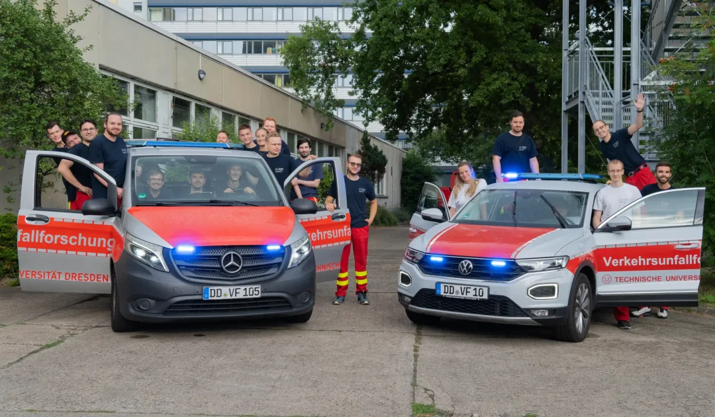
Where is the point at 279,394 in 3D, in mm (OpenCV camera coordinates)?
(-527, 1262, 5516)

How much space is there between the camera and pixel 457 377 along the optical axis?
611cm

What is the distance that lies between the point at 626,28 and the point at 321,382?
24308 millimetres

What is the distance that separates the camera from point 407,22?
76.8ft

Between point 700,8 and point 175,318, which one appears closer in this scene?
point 175,318

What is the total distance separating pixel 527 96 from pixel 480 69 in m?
2.41

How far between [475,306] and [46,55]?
8187mm

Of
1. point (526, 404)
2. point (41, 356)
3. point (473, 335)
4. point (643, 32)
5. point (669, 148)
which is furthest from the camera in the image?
point (643, 32)

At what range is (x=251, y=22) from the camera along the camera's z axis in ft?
242

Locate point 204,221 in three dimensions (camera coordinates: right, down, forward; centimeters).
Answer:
(-141, 12, 751)

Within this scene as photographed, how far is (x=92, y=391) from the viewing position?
18.2 ft

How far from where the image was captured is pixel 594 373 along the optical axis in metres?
6.31

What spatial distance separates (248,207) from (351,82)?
65.3 ft

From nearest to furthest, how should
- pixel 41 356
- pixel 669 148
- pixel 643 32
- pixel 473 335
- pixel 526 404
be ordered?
pixel 526 404 < pixel 41 356 < pixel 473 335 < pixel 669 148 < pixel 643 32

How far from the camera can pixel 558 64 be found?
2336 cm

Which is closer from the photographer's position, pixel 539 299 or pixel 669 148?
pixel 539 299

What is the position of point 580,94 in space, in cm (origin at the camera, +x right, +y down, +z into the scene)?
(475, -241, 1731)

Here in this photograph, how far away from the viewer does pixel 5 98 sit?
40.1 feet

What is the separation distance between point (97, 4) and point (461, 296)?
12.0m

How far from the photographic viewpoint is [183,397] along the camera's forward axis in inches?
213

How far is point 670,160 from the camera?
11.2 metres

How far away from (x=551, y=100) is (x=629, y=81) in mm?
5964

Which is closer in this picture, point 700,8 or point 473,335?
point 473,335
